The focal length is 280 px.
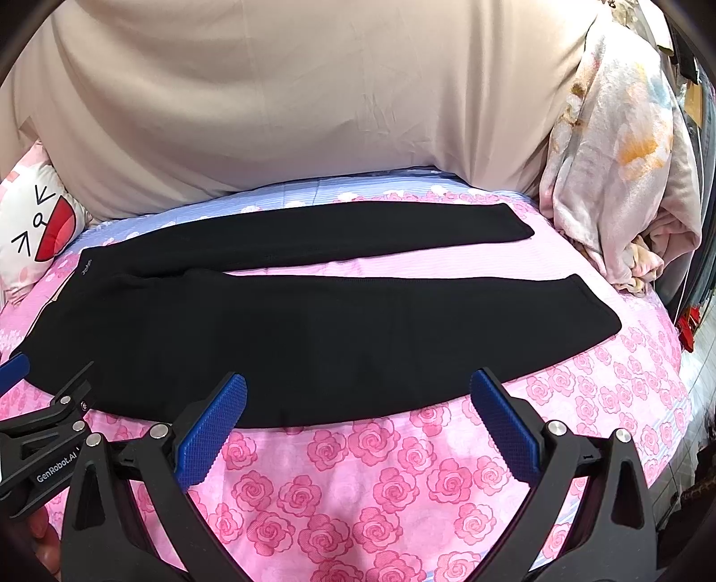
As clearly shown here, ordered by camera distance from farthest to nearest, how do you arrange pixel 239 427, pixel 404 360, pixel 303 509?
pixel 404 360 > pixel 239 427 > pixel 303 509

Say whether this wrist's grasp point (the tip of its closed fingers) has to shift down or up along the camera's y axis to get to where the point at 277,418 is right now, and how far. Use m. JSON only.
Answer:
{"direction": "down", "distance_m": 0.052}

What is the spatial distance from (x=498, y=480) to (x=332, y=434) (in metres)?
0.120

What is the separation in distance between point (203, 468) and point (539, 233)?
0.513m

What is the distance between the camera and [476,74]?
33.5cm

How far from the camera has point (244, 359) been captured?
208 mm

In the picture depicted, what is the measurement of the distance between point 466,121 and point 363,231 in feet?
1.014

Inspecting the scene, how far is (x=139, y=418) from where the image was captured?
0.156 metres

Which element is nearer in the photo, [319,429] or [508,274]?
[319,429]

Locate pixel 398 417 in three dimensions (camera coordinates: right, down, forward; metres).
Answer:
(0.029, 0.090, 0.179)

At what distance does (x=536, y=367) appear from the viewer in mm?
197

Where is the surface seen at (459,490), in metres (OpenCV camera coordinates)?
(0.065, 0.127, 0.132)

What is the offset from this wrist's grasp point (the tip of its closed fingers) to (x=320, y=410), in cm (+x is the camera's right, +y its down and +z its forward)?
(-2.7, 4.6, 4.8)

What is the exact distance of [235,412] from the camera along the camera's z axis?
9.6 centimetres

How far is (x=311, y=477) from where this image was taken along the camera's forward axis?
144 mm

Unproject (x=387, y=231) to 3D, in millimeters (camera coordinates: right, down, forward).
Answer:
(39, -77, 357)

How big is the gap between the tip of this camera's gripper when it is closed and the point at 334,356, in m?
0.087

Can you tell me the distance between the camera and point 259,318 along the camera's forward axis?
24.2cm

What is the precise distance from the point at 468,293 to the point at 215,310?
0.839 feet

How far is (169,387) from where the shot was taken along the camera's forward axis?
0.591ft

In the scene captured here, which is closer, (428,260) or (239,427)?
(239,427)

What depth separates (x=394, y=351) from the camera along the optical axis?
0.707 ft

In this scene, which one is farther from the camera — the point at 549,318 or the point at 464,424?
the point at 549,318

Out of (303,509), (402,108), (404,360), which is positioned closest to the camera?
(303,509)

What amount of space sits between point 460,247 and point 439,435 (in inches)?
10.29

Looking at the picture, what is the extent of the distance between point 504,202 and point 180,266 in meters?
0.561

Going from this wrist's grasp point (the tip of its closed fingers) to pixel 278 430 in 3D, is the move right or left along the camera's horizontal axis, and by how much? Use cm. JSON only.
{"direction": "left", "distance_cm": 5.7}
